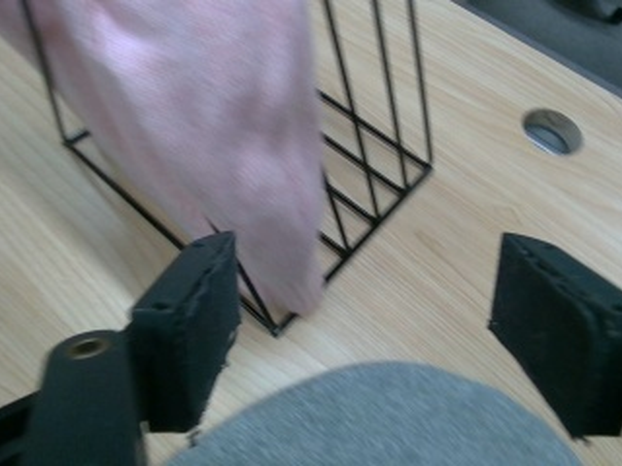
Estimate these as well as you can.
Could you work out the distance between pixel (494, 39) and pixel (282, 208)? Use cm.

Around 31 cm

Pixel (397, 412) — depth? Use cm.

Around 21 cm

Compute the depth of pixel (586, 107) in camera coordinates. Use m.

Around 0.34 m

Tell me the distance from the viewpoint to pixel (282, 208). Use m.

Around 0.18 m

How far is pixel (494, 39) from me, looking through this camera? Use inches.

Around 15 in

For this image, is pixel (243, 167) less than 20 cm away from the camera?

Yep

